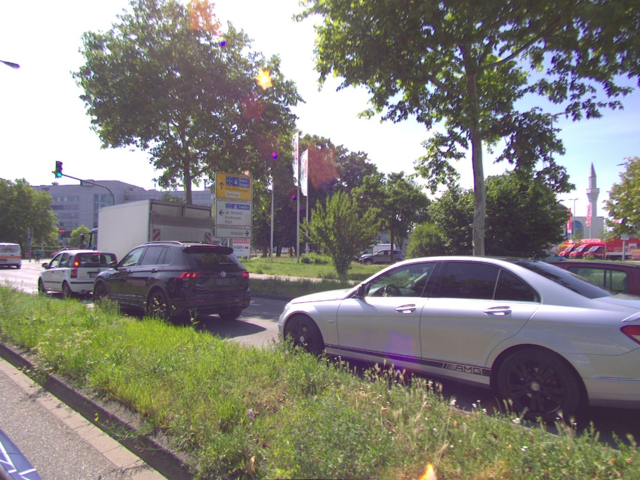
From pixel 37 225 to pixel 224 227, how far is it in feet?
263

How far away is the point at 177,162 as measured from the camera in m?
21.6

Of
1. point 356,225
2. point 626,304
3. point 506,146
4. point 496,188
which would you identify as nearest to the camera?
point 626,304

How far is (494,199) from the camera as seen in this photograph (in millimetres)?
17026

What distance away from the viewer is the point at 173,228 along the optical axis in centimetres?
1385

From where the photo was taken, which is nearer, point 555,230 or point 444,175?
point 444,175

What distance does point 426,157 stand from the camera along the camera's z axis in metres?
14.9

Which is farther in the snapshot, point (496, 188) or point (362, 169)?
point (362, 169)

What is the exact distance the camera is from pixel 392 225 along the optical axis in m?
28.3

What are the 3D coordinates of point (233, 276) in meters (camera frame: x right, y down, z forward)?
(-1.71, 0.69, 7.84)

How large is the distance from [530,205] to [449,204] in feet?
10.7

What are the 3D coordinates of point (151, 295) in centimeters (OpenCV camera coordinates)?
(-328, 103, 766)

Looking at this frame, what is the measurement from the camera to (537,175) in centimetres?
1301

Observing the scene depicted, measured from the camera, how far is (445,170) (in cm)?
1475

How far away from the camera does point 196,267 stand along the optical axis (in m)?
7.32

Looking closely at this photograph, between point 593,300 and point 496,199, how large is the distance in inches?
571

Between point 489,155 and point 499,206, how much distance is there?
2.51 meters

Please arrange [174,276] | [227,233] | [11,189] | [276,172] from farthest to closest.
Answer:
[11,189]
[276,172]
[227,233]
[174,276]

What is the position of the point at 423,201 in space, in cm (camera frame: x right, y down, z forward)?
(750, -272, 2913)

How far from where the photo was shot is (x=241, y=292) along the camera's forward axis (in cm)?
794

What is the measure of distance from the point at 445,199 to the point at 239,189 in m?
9.54

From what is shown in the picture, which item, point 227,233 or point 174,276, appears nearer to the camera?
point 174,276

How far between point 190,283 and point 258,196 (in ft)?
48.9
